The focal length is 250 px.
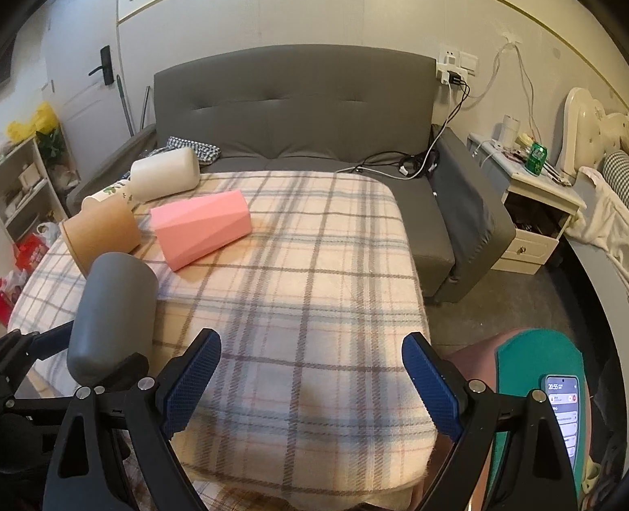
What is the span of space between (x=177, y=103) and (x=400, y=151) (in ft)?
3.011

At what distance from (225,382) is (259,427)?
0.137 feet

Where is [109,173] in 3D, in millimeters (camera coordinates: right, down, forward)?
(-805, -333, 697)

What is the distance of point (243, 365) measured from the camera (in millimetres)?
166

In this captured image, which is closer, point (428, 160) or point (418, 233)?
point (418, 233)

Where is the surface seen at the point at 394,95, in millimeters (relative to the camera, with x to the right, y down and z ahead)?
(272, -548, 693)

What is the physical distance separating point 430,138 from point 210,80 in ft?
2.812

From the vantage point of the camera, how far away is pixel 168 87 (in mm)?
744

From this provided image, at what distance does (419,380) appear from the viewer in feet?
0.281

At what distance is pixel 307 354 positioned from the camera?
0.573ft

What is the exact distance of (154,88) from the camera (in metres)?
0.743

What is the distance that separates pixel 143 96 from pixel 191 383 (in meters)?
1.375

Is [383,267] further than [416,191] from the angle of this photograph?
No

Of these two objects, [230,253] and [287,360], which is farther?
[230,253]

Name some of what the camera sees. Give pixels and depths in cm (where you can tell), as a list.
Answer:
- phone (565, 412)
- grey sofa (292, 113): 78.8 cm

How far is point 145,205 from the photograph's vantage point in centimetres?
32.7

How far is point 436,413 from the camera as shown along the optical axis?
2.68 inches

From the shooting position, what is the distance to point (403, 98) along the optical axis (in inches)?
27.35
